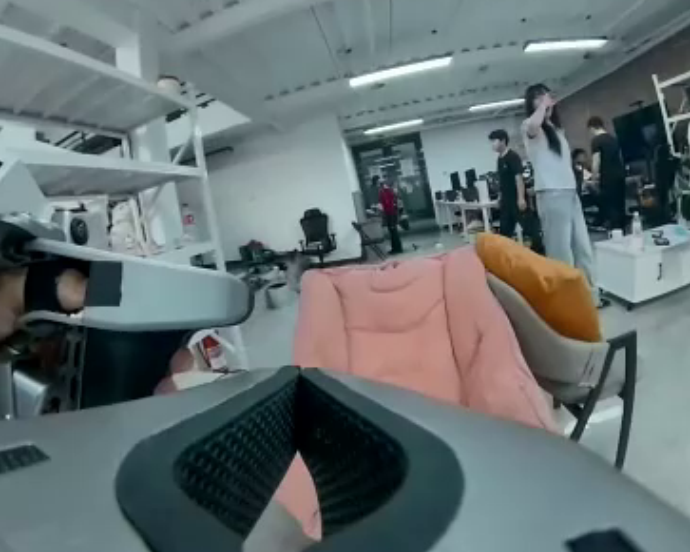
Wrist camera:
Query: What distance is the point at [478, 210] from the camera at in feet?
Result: 15.2 ft
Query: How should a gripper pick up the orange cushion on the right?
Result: Pinch a soft edge and lift gently.
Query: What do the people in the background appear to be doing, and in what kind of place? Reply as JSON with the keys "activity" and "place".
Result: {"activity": "standing around or walking about", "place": "indoor workspace"}
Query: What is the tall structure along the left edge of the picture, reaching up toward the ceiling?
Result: It is a white shelving unit.
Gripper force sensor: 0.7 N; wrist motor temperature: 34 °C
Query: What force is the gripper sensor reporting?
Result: 0.7 N
